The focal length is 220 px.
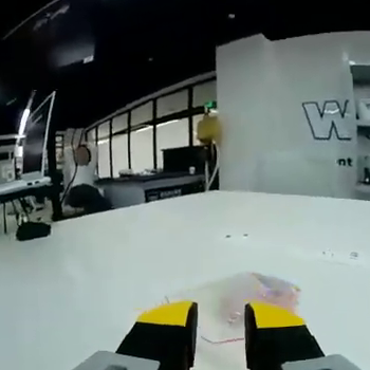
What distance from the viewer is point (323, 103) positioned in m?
2.066

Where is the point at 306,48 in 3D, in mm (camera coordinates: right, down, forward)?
(1401, -1732, 2080)

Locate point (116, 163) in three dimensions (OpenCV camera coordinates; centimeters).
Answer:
(-167.9, -54.3, 532.9)

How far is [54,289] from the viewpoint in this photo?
234 millimetres

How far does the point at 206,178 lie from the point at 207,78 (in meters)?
1.960

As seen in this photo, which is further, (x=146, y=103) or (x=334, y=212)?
(x=146, y=103)

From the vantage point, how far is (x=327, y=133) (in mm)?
2091

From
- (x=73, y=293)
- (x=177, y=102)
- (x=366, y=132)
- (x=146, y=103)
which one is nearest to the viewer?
(x=73, y=293)

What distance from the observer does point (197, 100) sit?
12.610 feet

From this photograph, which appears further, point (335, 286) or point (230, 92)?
point (230, 92)

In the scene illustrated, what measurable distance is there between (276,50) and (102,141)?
178.24 inches

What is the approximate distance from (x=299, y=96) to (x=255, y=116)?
24.20 inches

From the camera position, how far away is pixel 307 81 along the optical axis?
2.154 meters

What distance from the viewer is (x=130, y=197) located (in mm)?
2340

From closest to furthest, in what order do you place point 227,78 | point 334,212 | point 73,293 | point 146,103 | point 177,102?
point 73,293
point 334,212
point 227,78
point 177,102
point 146,103

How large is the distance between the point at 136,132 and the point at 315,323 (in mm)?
5068

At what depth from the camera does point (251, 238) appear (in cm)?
39.5

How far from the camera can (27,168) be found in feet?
2.140

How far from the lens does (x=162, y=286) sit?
24.9 cm

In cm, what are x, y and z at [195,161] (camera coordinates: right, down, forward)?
(12.4, -29.7, 279.8)

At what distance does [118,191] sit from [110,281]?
225.2cm

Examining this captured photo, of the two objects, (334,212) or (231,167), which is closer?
(334,212)

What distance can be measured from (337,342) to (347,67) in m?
2.121
